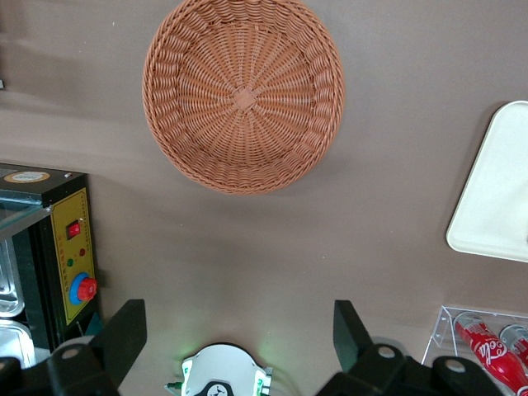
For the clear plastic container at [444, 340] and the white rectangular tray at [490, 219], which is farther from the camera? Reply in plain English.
Of the two, the clear plastic container at [444, 340] and the white rectangular tray at [490, 219], the farther is the clear plastic container.

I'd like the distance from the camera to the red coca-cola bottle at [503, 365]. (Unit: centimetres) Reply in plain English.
Looking through the camera, the red coca-cola bottle at [503, 365] is about 52.4 cm away.

